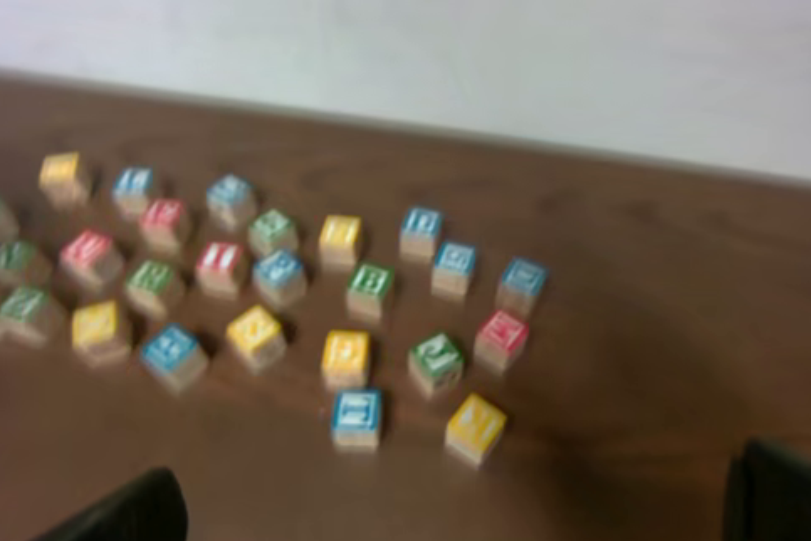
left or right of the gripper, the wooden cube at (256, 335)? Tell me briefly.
left
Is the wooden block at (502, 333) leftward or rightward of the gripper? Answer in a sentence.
The answer is right.
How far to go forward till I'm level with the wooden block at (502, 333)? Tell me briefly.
Approximately 29.3 cm.
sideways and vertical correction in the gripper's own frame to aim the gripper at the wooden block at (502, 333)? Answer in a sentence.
It's 4.3 cm right and 12.3 cm down in the gripper's frame.
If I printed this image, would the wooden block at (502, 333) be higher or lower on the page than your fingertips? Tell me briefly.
In the image, the wooden block at (502, 333) appears higher than the fingertips.
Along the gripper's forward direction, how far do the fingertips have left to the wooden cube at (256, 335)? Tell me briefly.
Estimated 28.6 cm.
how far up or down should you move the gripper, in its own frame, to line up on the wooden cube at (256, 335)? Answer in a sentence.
The up/down move of the end effector in its own frame that lines it up with the wooden cube at (256, 335) is 12.2 cm down.
